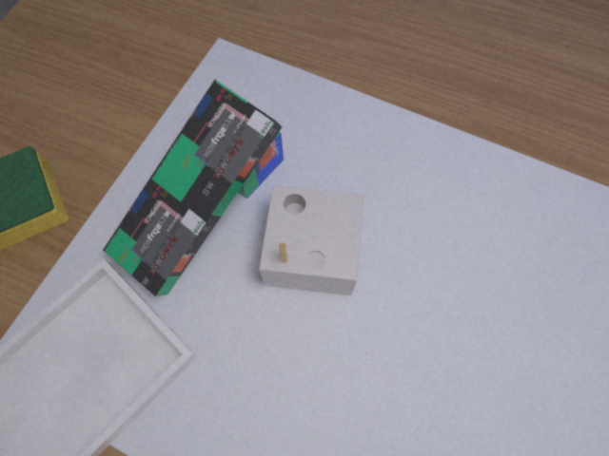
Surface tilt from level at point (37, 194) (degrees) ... 0
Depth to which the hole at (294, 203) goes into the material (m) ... 0.019
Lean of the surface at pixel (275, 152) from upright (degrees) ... 0
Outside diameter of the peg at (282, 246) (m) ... 0.005
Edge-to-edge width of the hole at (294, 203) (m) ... 0.019
